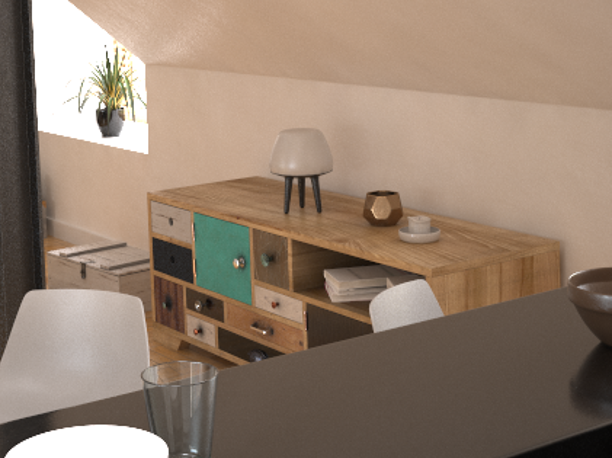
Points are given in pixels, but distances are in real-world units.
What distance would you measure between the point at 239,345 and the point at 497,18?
173cm

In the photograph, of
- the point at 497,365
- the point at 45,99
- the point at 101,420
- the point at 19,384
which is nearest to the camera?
the point at 101,420

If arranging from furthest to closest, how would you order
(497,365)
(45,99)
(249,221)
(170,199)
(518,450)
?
1. (45,99)
2. (170,199)
3. (249,221)
4. (497,365)
5. (518,450)

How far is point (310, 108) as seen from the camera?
539 centimetres

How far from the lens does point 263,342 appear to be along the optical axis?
4.84 metres

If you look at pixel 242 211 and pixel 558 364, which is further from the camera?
pixel 242 211

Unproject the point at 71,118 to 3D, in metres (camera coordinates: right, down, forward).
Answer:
(-1.44, -0.68, 7.86)

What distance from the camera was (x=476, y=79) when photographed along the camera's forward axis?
444 centimetres

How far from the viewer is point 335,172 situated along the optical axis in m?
5.32

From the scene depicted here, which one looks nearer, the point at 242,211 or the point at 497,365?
the point at 497,365

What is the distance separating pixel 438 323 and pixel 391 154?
261cm

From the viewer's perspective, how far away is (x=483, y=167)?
4621 mm

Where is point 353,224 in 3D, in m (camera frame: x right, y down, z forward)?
(0.17, -0.02, 4.68)

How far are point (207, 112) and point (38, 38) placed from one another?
2.06 m

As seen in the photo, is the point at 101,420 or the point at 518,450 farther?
the point at 101,420

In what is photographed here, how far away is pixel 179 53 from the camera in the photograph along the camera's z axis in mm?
5974

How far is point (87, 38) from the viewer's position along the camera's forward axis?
7.84 meters

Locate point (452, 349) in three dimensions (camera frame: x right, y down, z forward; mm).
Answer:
(250, 204, 2286)

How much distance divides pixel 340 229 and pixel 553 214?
733mm

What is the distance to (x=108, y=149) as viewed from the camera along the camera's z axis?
6.91 m

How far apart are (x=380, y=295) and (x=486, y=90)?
1818 mm

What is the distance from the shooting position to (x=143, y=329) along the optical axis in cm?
283

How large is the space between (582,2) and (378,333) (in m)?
1.56
